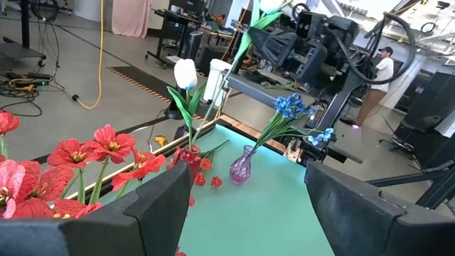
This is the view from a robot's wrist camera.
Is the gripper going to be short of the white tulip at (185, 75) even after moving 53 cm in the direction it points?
no
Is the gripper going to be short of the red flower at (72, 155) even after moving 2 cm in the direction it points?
yes
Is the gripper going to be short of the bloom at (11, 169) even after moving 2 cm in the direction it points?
no
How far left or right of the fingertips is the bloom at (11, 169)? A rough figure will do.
From here, 13 cm left.
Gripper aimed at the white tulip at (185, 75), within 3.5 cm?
no
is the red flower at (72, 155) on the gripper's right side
no
